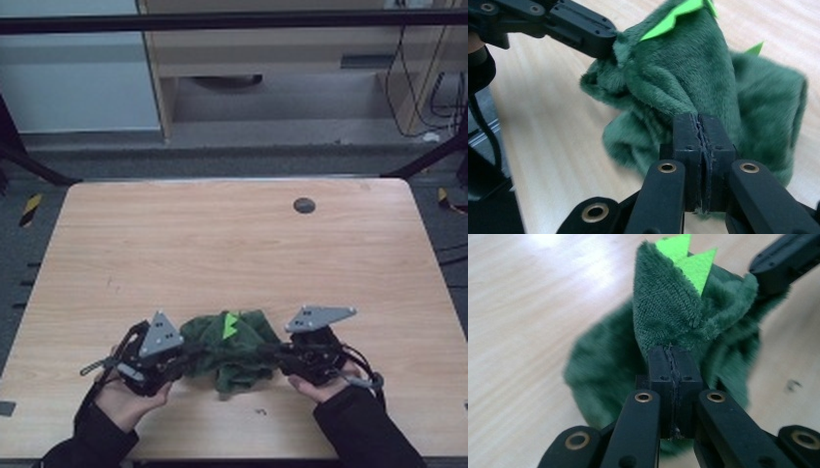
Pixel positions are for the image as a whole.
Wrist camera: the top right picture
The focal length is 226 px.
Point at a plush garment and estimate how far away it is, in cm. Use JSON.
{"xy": [683, 80], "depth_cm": 12.4}
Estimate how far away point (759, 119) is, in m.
0.127
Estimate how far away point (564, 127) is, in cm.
23.1
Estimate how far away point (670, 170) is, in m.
0.071
